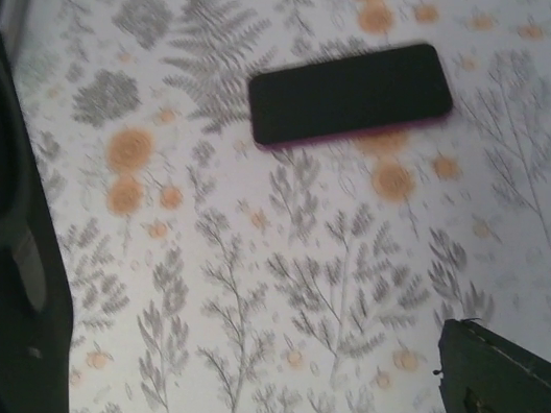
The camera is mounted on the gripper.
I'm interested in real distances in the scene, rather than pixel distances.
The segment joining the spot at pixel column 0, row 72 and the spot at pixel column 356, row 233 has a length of twenty-six centimetres.
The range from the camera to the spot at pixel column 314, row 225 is thirty-two centimetres.
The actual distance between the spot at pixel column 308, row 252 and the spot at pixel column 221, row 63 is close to eighteen centimetres.
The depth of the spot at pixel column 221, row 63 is thirty-eight centimetres.
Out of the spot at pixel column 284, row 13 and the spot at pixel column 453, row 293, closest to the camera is the spot at pixel column 453, row 293.
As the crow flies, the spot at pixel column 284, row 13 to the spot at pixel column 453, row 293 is twenty-six centimetres.
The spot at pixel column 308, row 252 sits thirty-one centimetres from the camera.
